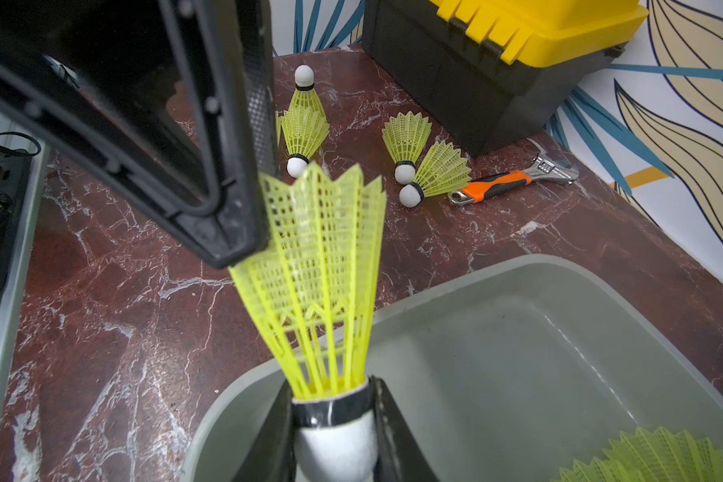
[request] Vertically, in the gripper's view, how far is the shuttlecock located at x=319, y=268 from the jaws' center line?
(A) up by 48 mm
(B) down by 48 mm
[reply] (A)
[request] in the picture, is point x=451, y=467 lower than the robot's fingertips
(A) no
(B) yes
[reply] (B)
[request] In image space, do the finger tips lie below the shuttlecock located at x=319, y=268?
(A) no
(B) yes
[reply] (B)
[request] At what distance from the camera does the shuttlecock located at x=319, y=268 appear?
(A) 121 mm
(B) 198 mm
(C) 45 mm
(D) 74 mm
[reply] (D)
